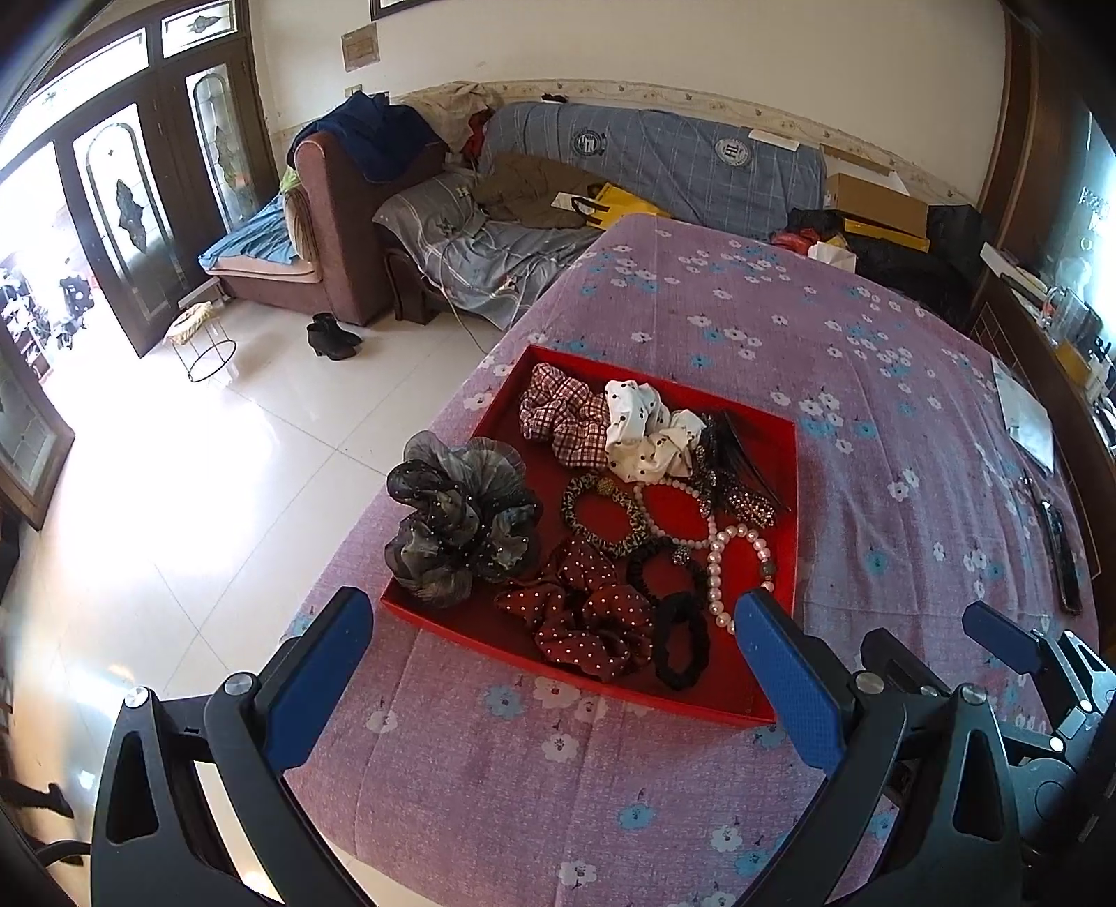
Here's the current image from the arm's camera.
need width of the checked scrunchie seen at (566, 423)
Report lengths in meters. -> Roughly 0.073 m.
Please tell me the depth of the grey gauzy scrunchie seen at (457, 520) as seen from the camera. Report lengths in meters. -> Roughly 0.223 m.
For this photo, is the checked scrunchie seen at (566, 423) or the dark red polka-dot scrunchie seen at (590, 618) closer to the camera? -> The dark red polka-dot scrunchie.
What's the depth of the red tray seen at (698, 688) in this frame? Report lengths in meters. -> Roughly 0.225 m.
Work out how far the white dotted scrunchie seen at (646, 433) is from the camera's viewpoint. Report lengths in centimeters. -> Roughly 31.8 cm.
